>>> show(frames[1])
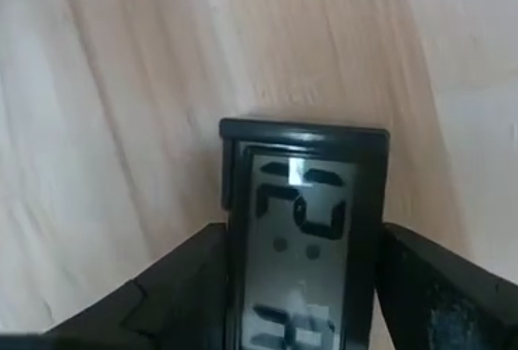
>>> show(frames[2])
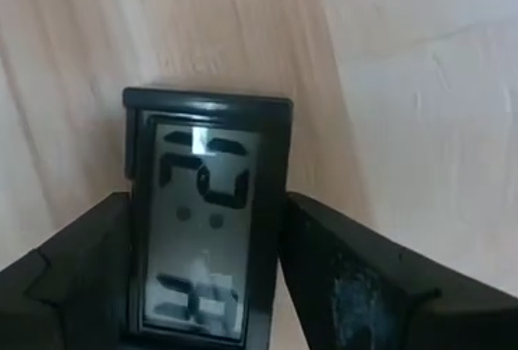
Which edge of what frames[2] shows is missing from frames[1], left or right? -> right
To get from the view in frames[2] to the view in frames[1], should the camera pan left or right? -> left
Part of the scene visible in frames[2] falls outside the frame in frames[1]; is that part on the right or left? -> right
